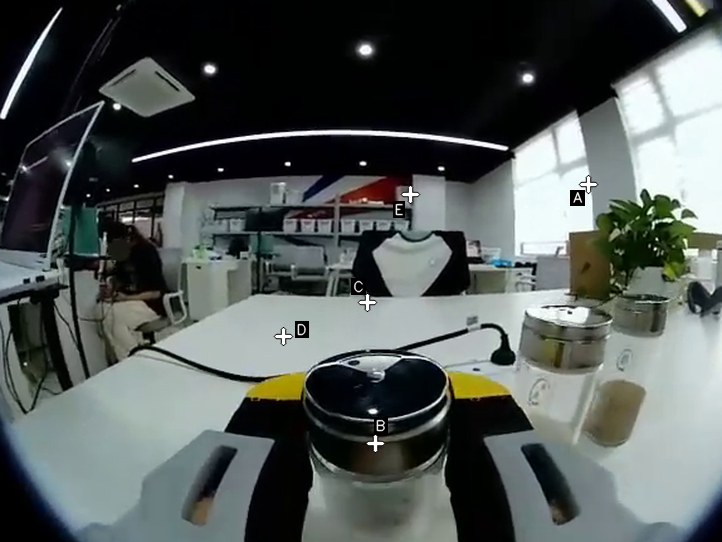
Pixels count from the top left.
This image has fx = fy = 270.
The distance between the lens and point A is 6.6 feet.
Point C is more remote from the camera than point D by 1.2 feet.
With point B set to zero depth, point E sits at 16.1 feet.
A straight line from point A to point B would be 10.9 feet long.
